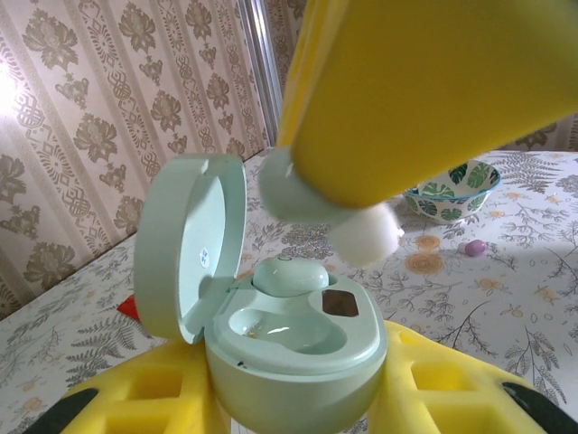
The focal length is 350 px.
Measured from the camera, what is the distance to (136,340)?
363 mm

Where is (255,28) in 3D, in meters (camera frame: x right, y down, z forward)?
(-0.080, -0.411, 0.761)

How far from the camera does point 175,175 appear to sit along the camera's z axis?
6.4cm

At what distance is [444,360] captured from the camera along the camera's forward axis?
6.8cm

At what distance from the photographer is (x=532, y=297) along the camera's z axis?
1.046ft

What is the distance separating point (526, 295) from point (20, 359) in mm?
515

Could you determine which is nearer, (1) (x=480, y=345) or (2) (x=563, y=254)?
(1) (x=480, y=345)

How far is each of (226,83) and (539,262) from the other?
25.40 inches

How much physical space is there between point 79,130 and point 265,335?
553 millimetres

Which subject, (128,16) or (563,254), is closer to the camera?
(563,254)

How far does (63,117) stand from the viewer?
48.9cm

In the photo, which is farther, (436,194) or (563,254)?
(436,194)

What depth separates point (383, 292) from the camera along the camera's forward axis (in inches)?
14.16

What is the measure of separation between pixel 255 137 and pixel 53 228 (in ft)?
1.563

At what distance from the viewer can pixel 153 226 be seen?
0.192ft

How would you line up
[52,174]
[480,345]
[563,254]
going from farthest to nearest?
1. [52,174]
2. [563,254]
3. [480,345]

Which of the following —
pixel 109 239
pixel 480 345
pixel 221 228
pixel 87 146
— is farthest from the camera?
pixel 109 239

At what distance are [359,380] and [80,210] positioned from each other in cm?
56.6

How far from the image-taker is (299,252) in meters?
0.449

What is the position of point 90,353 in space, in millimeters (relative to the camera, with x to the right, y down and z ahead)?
(-207, 140, 359)

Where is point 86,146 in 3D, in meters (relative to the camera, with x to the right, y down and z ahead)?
(-0.306, -0.105, 0.519)

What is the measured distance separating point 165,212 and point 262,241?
0.432 metres

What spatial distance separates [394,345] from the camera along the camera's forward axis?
73 mm
